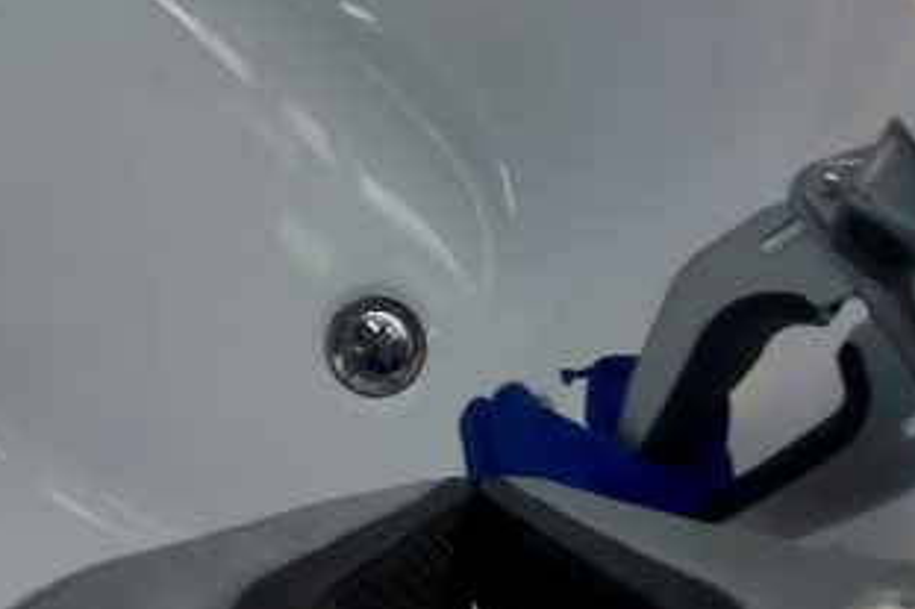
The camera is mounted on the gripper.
Comparing how far the drain near column 375, row 345 and the cloth near column 551, row 445 are from the camera, the nearer is the cloth.
The real-world width of the drain near column 375, row 345 is close to 67 millimetres.
